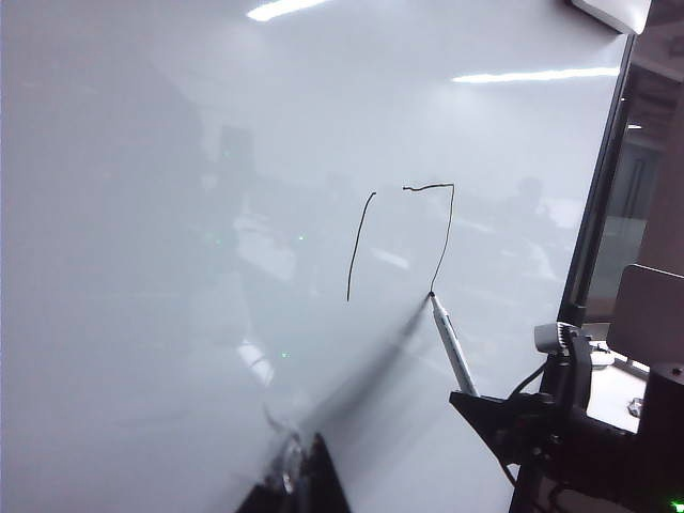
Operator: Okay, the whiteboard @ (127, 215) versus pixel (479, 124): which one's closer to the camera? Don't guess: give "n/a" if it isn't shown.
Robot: the whiteboard @ (127, 215)
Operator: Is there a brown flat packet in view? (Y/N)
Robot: N
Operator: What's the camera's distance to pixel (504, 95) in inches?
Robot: about 19.3 in
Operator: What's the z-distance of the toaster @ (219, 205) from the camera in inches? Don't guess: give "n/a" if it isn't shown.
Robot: n/a
